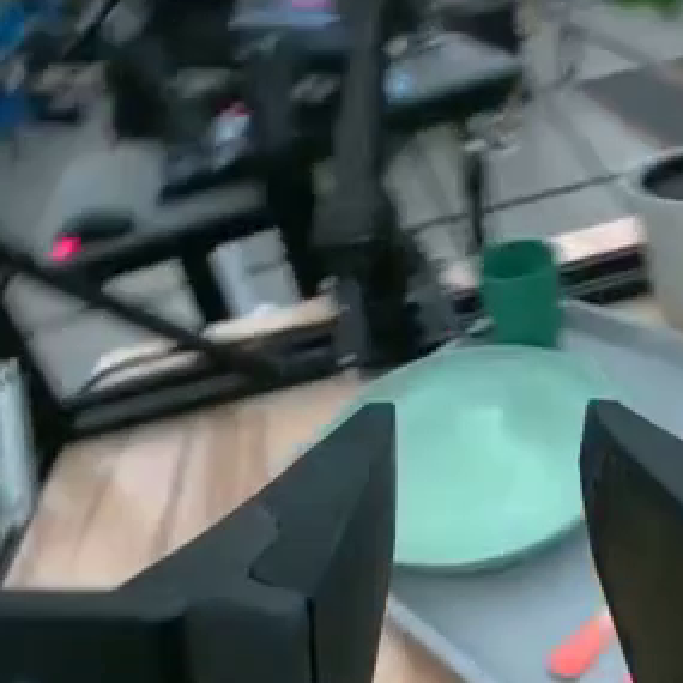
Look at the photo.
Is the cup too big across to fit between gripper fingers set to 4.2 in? Nope.
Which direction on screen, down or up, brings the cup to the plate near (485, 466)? Down.
